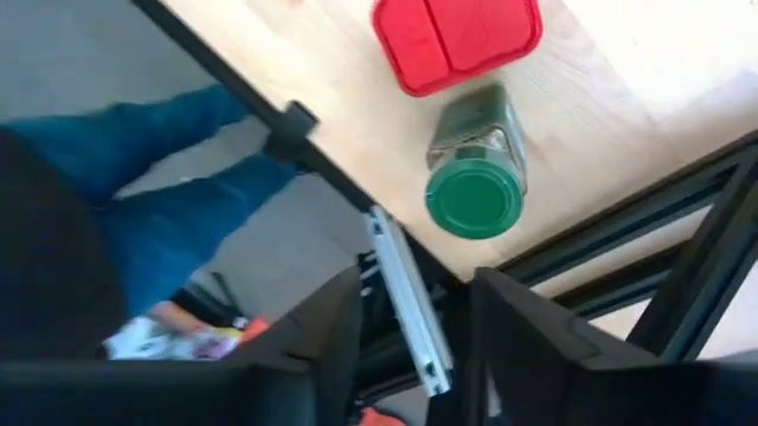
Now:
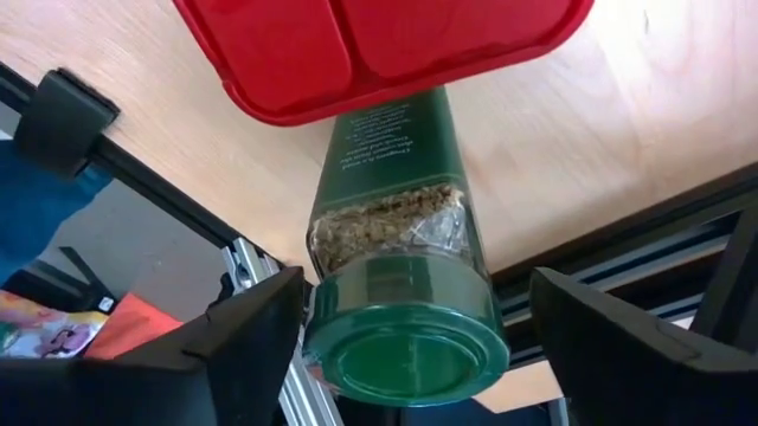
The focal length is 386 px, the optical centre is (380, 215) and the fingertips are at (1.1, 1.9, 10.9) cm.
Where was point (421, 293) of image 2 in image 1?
[479, 156]
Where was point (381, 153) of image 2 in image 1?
[466, 118]
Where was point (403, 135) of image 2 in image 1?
[477, 111]
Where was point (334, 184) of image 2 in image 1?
[443, 132]
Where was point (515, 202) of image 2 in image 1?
[564, 169]
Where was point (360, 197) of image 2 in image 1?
[455, 137]
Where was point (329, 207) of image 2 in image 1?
[440, 144]
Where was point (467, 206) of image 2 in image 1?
[505, 135]
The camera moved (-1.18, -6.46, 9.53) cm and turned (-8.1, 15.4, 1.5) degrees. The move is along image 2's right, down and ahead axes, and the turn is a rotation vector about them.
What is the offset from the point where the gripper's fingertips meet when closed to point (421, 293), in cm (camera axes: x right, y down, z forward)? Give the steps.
In image 1: (479, 156)
Lens distortion: small
Without the rotation = (479, 156) rotated by (8.1, -15.4, -1.5) degrees = (372, 100)
Parallax in y = 100 - 293 = -193 px
Pixels from centre = 100 - 215 = -115 px
Depth = (focal length · move down - pixels from centre · move ahead) / parallax = (386 · (-6.46) - (-115) · 9.53) / (-193) = (-2493.56 - (-1095.95)) / (-193) = -1397.61 / (-193) = 7.2 cm
Right of the camera = (x - centre x) · depth / focal length = (421 - 380) · 7.2 / 386 = 0.8 cm
Down from the camera = (y - centre y) · depth / focal length = (293 - 215) · 7.2 / 386 = 1.5 cm
From the fingertips = (right, down, depth) - fingertips = (0.8, 1.5, 7.2) - (1.1, 1.9, 10.9) = (-0.3, -0.4, -3.7) cm
Would closing now pinch that exact spot? maybe
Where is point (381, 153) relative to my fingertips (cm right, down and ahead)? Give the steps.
In image 1: (466, 118)
Lens distortion: small
Without the rotation = (466, 118) rotated by (8.1, -15.4, -1.5) degrees = (359, 59)
Parallax in y = 59 - 153 = -94 px
Pixels from centre = 59 - 215 = -156 px
Depth = (focal length · move down - pixels from centre · move ahead) / parallax = (386 · (-6.46) - (-156) · 9.53) / (-94) = (-2493.56 - (-1486.68)) / (-94) = -1006.88 / (-94) = 10.7 cm
Right of the camera = (x - centre x) · depth / focal length = (381 - 380) · 10.7 / 386 = 0.0 cm
Down from the camera = (y - centre y) · depth / focal length = (153 - 215) · 10.7 / 386 = -1.7 cm
From the fingertips = (right, down, depth) - fingertips = (0.0, -1.7, 10.7) - (1.1, 1.9, 10.9) = (-1.1, -3.6, -0.2) cm
Would closing now pinch that exact spot? no
